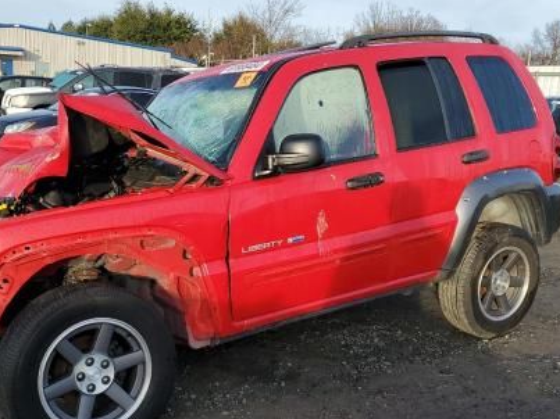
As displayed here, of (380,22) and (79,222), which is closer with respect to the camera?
(79,222)

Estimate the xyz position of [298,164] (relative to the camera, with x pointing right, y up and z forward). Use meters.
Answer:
(0.09, 0.22, 3.28)

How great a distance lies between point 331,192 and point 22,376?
1.84 meters

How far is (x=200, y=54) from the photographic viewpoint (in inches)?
1780

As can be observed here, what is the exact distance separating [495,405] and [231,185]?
195cm

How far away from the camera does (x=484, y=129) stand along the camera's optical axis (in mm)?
4346

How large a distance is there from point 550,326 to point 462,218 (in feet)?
4.59

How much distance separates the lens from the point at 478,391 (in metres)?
3.83

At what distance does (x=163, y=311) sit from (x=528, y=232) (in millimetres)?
2763

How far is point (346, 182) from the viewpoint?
364cm

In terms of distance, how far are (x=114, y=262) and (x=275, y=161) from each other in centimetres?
96

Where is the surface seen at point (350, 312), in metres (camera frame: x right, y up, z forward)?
(0.55, -0.81, 5.07)

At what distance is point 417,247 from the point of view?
13.3ft

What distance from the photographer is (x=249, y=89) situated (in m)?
3.69

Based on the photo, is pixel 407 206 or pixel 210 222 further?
pixel 407 206

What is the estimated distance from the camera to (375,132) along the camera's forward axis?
12.6ft

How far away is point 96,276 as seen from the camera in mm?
3184

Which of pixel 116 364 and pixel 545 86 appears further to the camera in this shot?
pixel 545 86

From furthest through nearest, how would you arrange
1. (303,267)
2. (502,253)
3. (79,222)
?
(502,253) > (303,267) > (79,222)

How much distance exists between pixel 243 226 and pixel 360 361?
4.74 ft

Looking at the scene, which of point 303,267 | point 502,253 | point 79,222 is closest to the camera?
point 79,222

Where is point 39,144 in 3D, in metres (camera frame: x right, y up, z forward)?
(-1.51, 0.41, 4.04)

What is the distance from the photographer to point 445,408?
11.9ft
